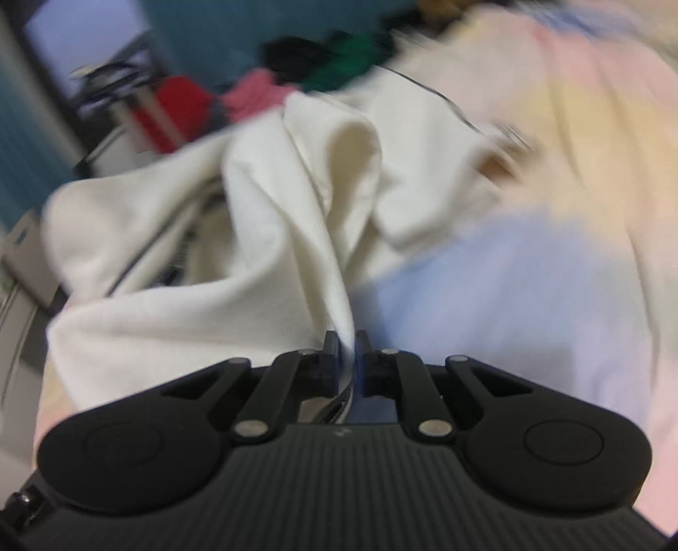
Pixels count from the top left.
I want to know how far the curtain at column 237, row 25 is from the camera. [inches] Just the number. -> 40.5
Please tell me the depth of the bedsheet at column 529, row 276 as seen from the camera. [inches] Just the number. -> 7.2
Find the depth of point column 193, row 134. [inches] Just the number. -> 40.1
Of point column 282, row 201 and point column 250, row 61, is the latter farther from the camera? -> yes
